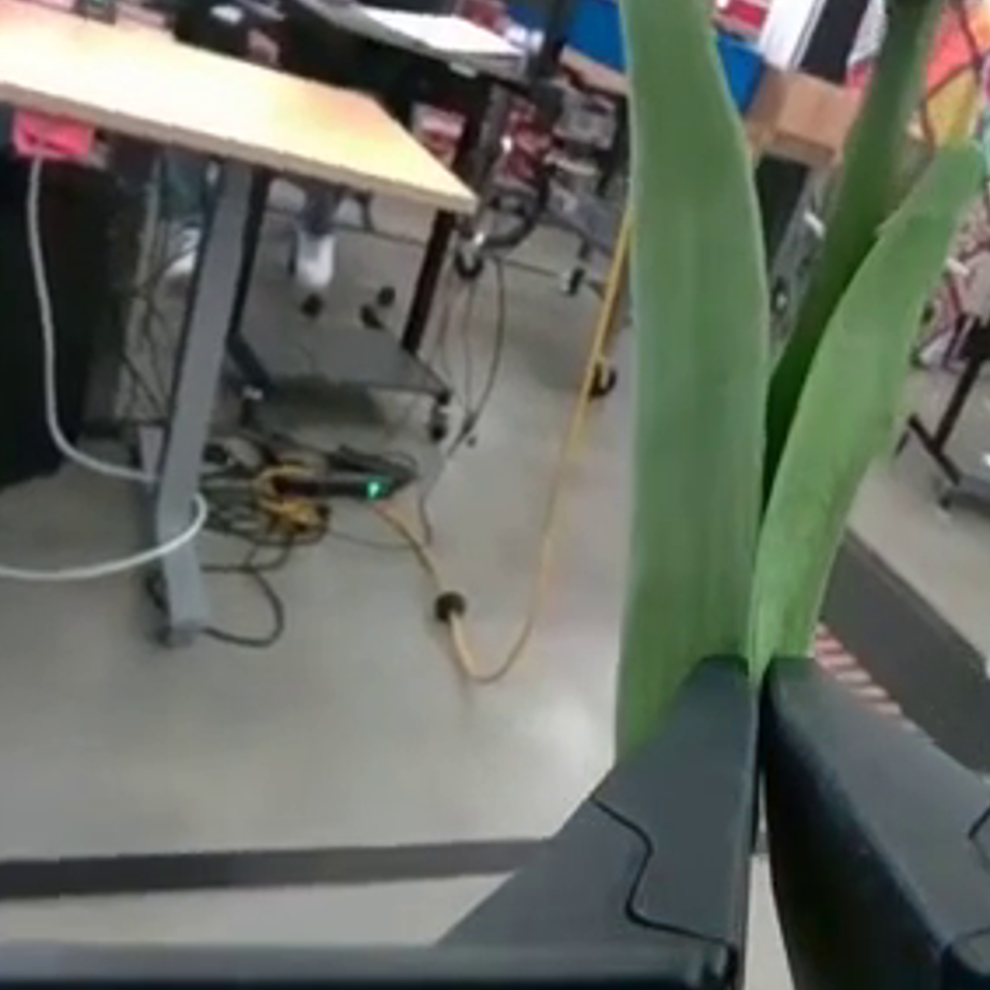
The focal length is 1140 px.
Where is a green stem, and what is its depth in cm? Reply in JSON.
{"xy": [872, 152], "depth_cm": 11.6}
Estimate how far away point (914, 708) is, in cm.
259.9
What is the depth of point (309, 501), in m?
2.481
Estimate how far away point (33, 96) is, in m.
1.443
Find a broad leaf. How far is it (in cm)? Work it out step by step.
Position in the image: (701, 274)
Endpoints: (638, 327), (764, 328)
Apparent span = sqrt((764 - 638)**2 + (328 - 327)**2) = 126 px
True span ~ 1.2 cm
Distance from the camera = focal length * true span / apparent span = 1140 * 1.2 / 126 = 10.9 cm
